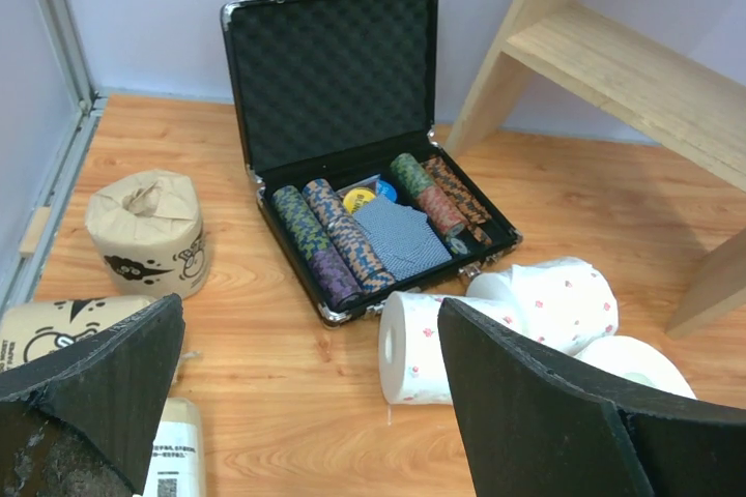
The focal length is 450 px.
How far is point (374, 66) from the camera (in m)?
0.604
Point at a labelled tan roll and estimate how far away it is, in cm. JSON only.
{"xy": [42, 326], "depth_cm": 36.5}
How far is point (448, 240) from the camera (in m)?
0.587
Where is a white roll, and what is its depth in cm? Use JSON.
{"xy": [622, 356], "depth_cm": 41.1}
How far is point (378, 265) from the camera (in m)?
0.521
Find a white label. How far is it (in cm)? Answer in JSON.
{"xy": [173, 470], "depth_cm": 32.5}
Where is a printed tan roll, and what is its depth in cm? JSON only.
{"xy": [143, 217], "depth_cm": 43.0}
